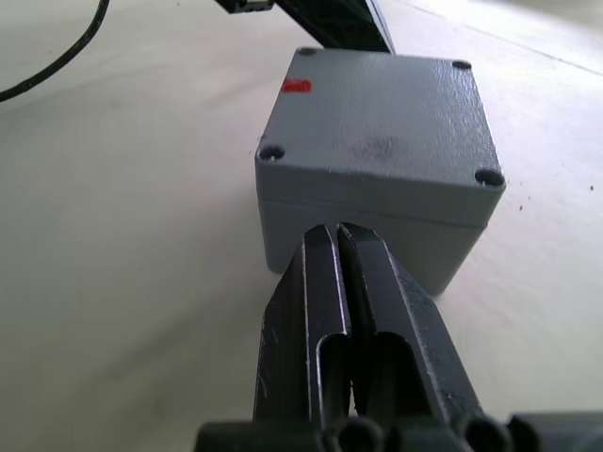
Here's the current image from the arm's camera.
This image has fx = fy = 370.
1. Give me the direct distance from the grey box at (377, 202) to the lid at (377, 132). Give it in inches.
1.0
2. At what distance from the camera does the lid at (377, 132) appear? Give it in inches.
4.4
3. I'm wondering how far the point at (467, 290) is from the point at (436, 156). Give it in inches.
2.5
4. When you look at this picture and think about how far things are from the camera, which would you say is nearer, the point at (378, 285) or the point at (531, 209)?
point at (378, 285)
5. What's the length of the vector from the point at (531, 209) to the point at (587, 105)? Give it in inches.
4.7
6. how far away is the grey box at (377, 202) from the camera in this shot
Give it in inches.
4.0
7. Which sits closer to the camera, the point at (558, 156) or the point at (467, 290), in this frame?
point at (467, 290)
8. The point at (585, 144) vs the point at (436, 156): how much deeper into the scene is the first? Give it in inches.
4.0
